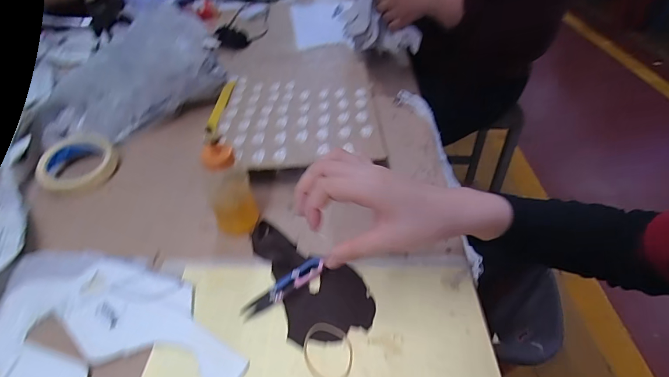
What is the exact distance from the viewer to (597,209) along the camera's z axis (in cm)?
38.8

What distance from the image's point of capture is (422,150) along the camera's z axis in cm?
53.9

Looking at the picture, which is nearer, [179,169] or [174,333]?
[174,333]

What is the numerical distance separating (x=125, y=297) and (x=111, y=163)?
0.241 metres

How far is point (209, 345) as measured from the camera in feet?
1.112

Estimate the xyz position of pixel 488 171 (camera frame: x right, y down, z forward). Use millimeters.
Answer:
(650, -70, 1524)

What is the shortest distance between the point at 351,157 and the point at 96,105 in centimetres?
51.3

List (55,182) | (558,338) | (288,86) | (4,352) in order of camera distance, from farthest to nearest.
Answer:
(558,338)
(288,86)
(55,182)
(4,352)

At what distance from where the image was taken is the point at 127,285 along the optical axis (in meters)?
0.384

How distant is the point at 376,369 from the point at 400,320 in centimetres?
5.3

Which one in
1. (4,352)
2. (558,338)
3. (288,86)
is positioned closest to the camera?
(4,352)

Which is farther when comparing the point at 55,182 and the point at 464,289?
the point at 55,182

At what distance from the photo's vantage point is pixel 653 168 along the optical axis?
67.78 inches

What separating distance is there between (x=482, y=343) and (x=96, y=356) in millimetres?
356

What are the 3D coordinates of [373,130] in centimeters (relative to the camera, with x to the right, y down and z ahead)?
(5.5, -8.3, 51.6)

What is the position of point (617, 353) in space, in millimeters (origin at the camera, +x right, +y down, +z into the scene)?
(756, 441, 966)

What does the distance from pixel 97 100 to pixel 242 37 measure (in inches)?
19.30

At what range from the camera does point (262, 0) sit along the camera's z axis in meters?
1.285

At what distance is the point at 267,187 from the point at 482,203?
0.279 metres

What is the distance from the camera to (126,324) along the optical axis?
0.357 meters

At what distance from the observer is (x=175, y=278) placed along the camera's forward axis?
38.8 centimetres

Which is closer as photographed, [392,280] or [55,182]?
[392,280]

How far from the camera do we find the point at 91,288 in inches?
15.14
